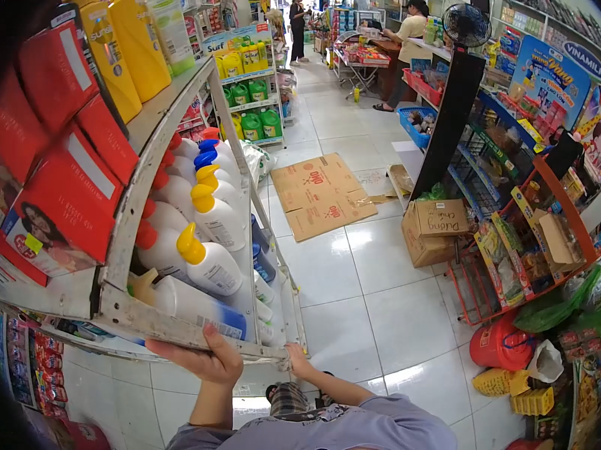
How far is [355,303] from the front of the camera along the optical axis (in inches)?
49.05

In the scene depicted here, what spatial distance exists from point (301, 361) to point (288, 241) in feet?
3.474

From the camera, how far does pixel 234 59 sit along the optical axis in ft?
4.824

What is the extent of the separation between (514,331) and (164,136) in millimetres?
1354

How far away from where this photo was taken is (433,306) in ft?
3.726

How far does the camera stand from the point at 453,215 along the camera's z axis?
1061 mm

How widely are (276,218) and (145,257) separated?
53.63 inches

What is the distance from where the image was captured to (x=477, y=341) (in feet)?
2.885

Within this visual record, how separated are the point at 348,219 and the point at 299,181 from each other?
49.6 centimetres

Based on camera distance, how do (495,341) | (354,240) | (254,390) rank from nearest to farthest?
(495,341)
(254,390)
(354,240)

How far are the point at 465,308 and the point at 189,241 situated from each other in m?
1.462

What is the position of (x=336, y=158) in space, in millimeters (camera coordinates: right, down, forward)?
(303, -577, 1907)

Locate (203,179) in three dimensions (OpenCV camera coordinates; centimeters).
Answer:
(-15.6, -7.2, 34.0)

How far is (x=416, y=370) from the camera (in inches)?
37.82

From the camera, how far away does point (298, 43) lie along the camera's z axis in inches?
128.60

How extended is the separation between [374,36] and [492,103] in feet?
7.343

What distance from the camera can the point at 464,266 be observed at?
122.9 cm

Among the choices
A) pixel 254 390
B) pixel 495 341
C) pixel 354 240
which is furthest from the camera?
pixel 354 240

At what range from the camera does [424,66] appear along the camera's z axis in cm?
90.4

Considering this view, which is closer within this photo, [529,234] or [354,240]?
[529,234]

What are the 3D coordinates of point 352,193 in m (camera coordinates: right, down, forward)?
(0.382, -0.231, 1.656)

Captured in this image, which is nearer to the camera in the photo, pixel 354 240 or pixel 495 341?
pixel 495 341
